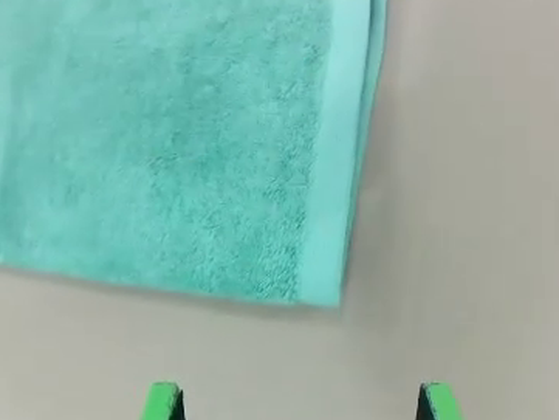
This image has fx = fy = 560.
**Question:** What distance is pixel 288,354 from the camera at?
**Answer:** Around 273 millimeters

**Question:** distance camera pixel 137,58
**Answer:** Around 262 millimeters

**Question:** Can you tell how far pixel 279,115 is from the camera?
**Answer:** Around 260 millimeters

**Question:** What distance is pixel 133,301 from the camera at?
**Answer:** Around 277 millimeters

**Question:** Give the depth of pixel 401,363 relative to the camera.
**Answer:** Around 269 millimeters

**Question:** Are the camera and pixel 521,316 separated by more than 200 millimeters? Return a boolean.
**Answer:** True

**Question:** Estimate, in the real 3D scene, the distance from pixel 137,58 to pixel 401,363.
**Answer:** Around 199 millimeters

